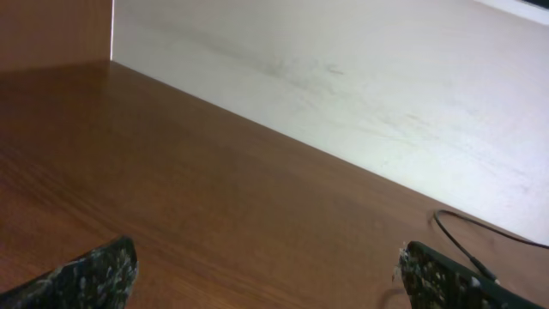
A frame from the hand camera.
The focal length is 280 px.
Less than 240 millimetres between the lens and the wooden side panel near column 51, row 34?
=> No.
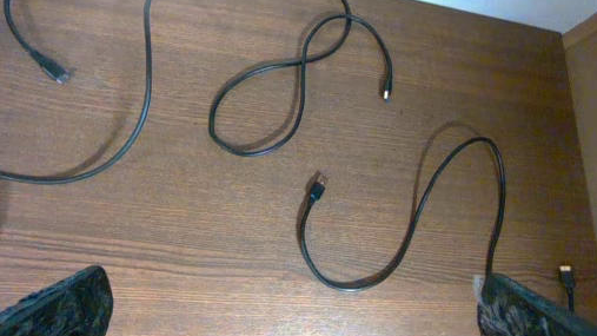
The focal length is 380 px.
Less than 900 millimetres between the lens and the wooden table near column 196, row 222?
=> Yes.
